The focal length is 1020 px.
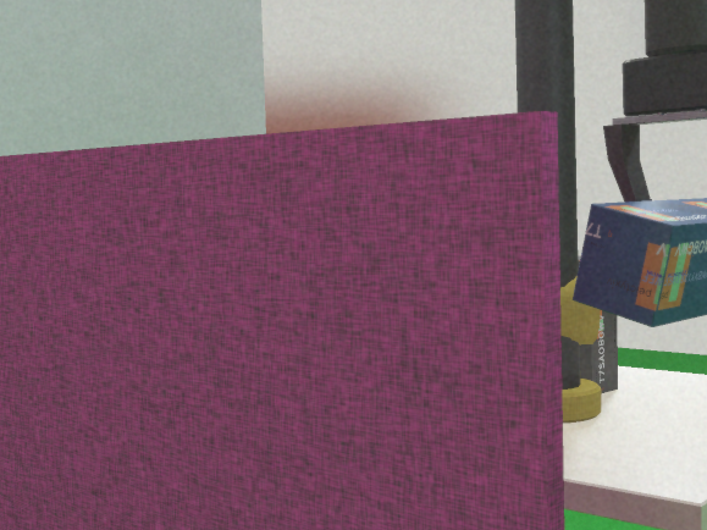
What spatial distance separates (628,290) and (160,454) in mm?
464

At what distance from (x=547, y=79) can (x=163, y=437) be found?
598 mm

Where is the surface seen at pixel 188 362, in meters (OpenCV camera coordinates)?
(-0.144, 0.085, 0.894)

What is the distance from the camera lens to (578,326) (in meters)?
1.19

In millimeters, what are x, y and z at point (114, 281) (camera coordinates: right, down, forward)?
(-225, 15, 959)

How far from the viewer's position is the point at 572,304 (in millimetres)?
1181

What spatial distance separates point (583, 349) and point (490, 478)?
67.4cm

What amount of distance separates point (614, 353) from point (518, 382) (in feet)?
2.39

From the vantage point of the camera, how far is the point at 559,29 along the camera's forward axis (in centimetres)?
117.2

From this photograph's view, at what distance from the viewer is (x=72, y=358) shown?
3.331 feet

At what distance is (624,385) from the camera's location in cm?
138.6

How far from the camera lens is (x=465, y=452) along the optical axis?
2.295ft

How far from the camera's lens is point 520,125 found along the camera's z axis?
2.133 feet

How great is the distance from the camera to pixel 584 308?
1181 mm

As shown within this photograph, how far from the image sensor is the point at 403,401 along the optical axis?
733 millimetres

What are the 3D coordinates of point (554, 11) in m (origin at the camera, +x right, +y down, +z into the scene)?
(0.233, -0.293, 1.169)

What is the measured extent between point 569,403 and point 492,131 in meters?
0.59

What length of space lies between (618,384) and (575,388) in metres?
0.22
